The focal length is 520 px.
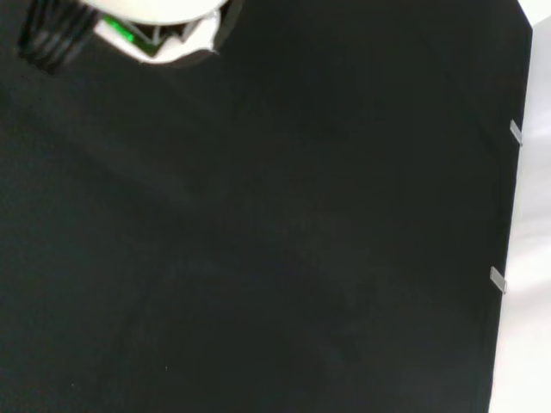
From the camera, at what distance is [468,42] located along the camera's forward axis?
0.761 metres

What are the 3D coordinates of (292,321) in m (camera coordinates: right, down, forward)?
(0.012, 0.095, 0.438)

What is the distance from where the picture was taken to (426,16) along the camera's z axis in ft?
2.230

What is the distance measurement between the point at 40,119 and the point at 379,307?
1.169 feet

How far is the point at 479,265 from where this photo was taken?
0.697m

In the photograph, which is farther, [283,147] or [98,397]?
[283,147]

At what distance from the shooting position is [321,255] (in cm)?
47.5

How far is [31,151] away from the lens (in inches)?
12.03

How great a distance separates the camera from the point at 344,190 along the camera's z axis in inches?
20.15

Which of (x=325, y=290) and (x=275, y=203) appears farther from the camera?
(x=325, y=290)

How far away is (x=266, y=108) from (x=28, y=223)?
8.62 inches

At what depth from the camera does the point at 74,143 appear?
32.4 cm

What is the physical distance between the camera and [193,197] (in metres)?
0.382

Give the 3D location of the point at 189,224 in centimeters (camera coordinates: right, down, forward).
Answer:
(-6.3, 1.2, 37.7)

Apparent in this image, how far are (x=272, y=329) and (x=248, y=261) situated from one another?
2.35 inches

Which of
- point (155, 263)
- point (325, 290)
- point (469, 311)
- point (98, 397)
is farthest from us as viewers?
point (469, 311)

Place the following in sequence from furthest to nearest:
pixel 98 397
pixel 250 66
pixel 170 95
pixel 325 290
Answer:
1. pixel 325 290
2. pixel 250 66
3. pixel 170 95
4. pixel 98 397

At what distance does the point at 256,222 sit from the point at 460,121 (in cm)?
40.9

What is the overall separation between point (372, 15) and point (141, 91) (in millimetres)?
328

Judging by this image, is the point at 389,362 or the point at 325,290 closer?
the point at 325,290

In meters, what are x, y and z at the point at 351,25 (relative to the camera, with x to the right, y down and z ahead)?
(0.077, -0.191, 0.555)

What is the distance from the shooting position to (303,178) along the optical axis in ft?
1.545

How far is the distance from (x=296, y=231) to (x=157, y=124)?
0.155m
